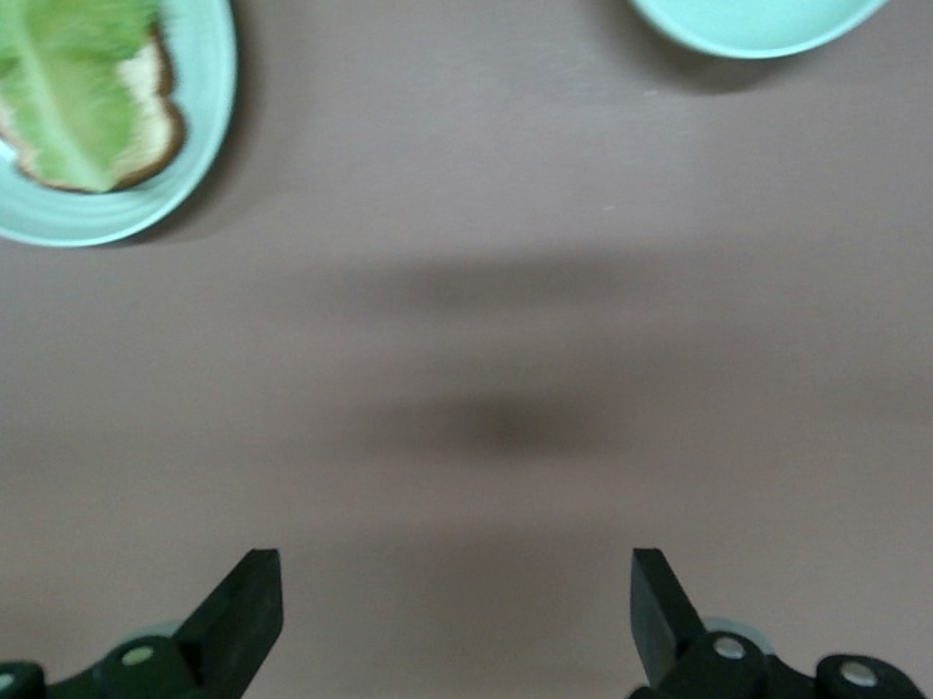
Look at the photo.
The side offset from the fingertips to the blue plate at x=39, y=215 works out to 236 millimetres left.
